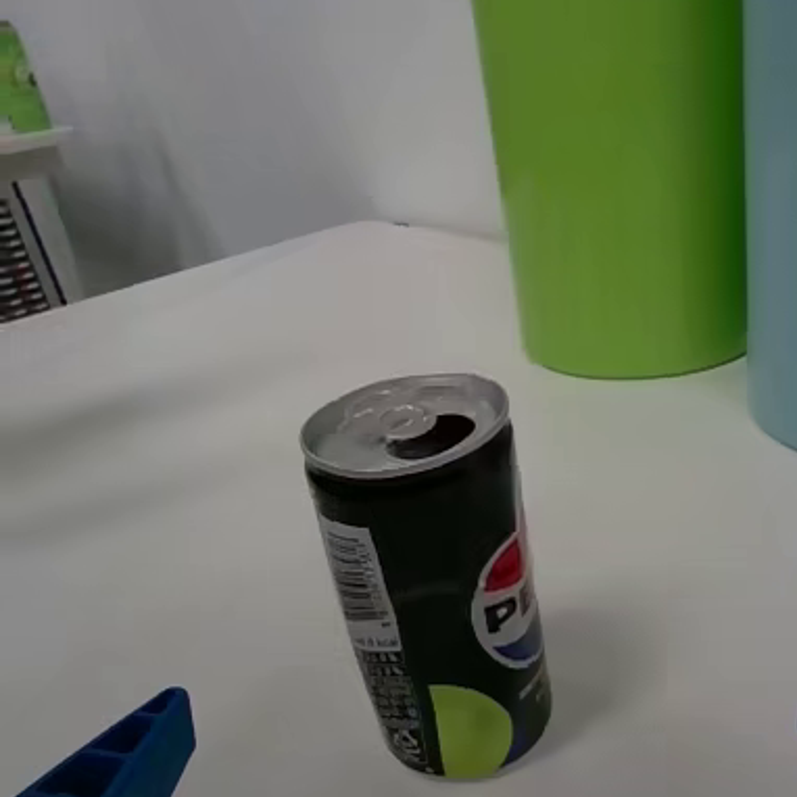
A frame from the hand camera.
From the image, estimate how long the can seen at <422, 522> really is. 111 mm
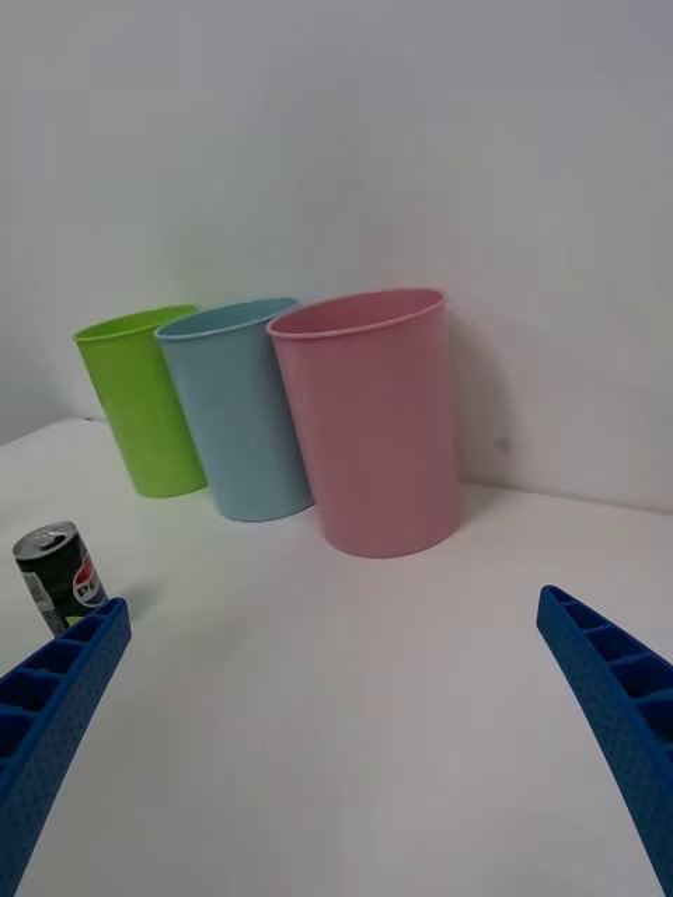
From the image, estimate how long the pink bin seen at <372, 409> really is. 259 mm
